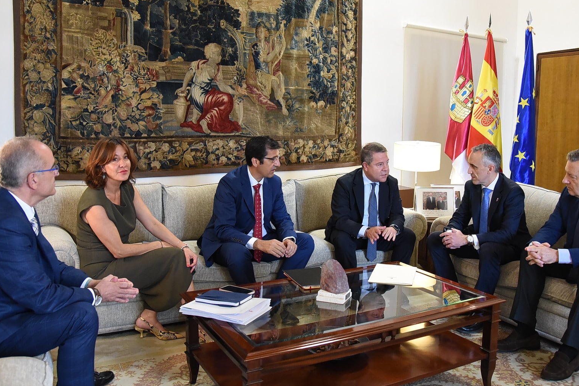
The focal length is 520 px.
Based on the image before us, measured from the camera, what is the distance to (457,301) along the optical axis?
240 centimetres

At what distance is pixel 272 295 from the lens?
8.17 feet

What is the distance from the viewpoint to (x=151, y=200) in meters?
3.58

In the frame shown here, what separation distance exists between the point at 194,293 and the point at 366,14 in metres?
3.37

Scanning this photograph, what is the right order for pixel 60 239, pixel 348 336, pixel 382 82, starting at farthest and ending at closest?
pixel 382 82, pixel 60 239, pixel 348 336

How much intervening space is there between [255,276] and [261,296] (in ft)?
2.93

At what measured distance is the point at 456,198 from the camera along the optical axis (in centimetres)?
432

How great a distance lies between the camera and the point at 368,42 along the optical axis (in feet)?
15.8

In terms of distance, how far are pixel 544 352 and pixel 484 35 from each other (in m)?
3.96

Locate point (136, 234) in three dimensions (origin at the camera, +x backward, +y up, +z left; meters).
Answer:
(-3.48, -0.27, 1.01)

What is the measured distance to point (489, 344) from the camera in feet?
7.92

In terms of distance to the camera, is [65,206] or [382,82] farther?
[382,82]

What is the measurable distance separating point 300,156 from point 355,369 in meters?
2.48

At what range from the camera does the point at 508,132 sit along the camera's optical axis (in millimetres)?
6260

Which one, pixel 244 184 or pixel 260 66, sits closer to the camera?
pixel 244 184

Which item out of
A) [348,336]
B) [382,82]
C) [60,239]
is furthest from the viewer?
[382,82]

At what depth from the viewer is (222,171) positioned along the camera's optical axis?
4.16m

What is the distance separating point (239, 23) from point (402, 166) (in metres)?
1.78

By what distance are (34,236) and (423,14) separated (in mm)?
4419

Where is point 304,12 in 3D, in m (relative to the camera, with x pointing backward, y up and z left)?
(-4.40, 1.56, -0.13)

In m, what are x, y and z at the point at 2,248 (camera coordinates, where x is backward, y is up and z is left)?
(-1.78, -0.19, 0.96)

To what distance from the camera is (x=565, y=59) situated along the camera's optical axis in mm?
5834

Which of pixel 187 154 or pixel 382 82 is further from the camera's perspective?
pixel 382 82
